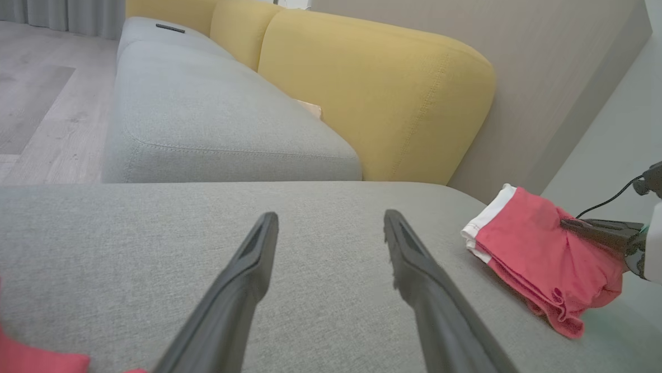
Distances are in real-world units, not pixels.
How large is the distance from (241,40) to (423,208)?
1.64 m

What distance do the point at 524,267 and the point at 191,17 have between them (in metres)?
2.79

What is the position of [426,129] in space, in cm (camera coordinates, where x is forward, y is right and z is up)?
(70.1, 24.1, 14.6)

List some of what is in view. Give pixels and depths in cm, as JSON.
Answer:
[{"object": "beige wall panel", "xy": [530, 66], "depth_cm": 74.1}]

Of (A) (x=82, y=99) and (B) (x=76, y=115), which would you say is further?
(A) (x=82, y=99)

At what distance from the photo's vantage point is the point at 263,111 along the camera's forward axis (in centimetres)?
69.2

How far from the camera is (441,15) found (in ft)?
3.15

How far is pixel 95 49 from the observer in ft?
7.12

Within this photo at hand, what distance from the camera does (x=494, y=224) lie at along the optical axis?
0.33 meters

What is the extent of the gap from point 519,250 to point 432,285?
320mm

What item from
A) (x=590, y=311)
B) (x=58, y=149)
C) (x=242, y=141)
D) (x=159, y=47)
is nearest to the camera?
(x=590, y=311)

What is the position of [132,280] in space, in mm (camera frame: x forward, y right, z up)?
(181, -137, -65)

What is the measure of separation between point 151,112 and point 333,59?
24.27 inches

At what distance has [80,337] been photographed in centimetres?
14.1

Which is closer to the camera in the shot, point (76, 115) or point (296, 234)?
point (296, 234)

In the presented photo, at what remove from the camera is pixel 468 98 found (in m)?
0.71

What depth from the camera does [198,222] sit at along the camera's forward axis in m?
0.26

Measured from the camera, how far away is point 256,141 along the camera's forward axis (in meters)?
0.57
